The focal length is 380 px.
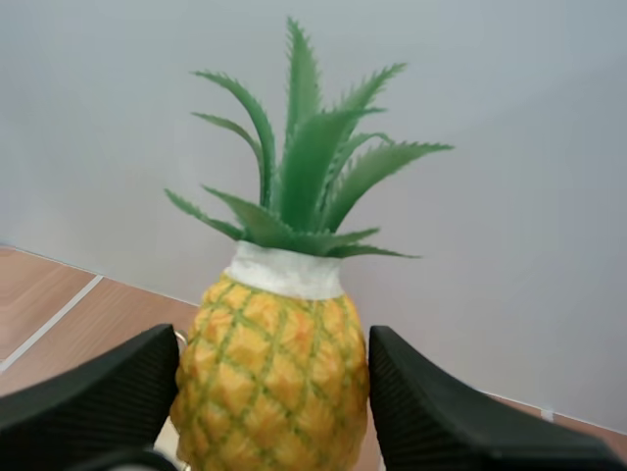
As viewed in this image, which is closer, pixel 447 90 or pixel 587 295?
pixel 447 90

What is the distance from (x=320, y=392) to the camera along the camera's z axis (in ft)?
0.31

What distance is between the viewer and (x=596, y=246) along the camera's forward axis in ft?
0.92

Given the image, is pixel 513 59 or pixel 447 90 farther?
pixel 447 90

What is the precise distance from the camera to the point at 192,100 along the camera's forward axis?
31.4 cm

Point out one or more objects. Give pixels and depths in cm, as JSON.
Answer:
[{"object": "pineapple", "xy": [270, 339], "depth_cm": 9.4}]

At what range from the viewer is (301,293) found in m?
0.10

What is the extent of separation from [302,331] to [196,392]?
0.03 m

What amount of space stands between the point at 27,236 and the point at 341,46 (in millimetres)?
567

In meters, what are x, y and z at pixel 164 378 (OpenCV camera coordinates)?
(-0.043, 0.040, 0.108)

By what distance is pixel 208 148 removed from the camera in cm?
34.2

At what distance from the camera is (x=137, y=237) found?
1.550 feet

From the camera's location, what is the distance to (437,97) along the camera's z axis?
24.8 centimetres

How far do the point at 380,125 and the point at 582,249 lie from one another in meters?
0.18

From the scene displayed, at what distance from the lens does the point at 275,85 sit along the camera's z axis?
280 millimetres

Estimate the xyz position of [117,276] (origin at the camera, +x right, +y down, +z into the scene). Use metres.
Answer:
(-0.291, 0.054, 0.553)

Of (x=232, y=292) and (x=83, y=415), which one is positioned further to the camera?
(x=232, y=292)
